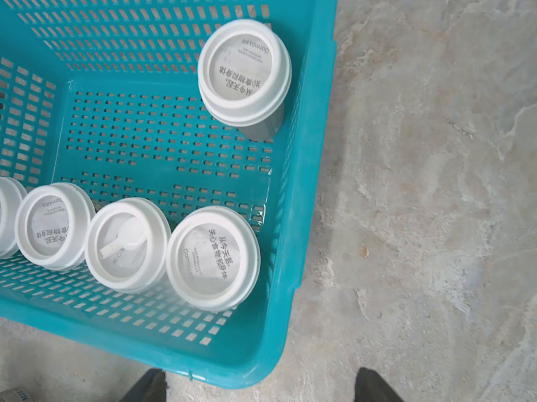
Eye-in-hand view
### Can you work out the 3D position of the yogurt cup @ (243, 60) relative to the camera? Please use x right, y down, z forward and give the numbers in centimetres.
(-1.3, -11.4, 21.1)

